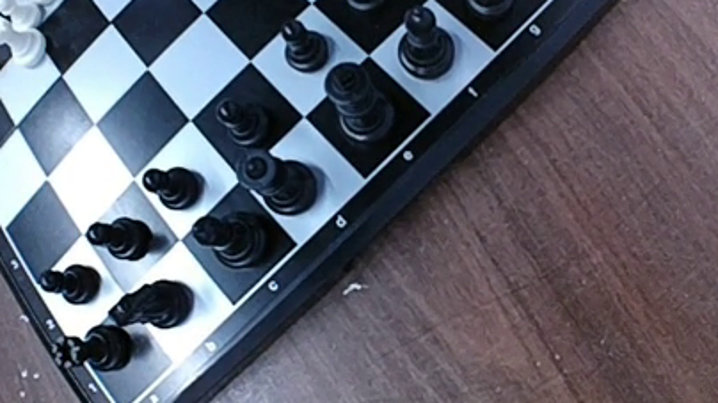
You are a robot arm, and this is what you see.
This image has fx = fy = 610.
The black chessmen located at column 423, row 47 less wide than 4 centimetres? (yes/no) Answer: Yes
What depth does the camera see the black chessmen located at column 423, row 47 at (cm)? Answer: 19.8 centimetres
